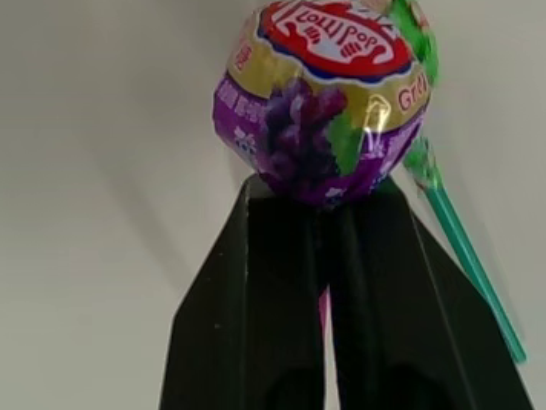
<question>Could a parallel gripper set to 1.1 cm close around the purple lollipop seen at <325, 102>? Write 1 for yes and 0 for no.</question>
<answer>0</answer>
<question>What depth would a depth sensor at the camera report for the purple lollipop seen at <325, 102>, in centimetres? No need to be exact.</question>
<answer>Roughly 7 cm</answer>
